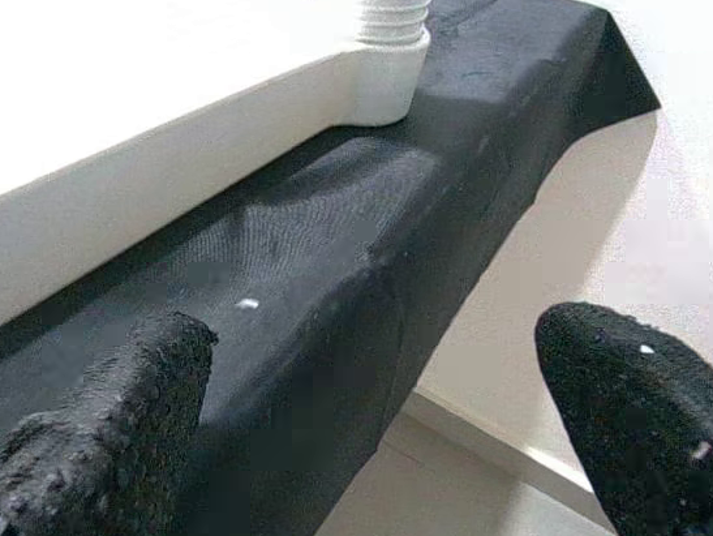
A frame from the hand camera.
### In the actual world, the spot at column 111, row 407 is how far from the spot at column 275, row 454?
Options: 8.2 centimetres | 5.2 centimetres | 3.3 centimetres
8.2 centimetres

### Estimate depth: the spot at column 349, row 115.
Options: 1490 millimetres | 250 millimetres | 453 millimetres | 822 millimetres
250 millimetres

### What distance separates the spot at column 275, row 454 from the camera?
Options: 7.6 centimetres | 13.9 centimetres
13.9 centimetres

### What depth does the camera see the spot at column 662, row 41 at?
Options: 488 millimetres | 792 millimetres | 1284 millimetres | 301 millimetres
488 millimetres

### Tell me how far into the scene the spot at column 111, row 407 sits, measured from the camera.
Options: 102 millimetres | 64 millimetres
64 millimetres

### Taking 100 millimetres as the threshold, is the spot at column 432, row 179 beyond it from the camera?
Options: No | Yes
Yes

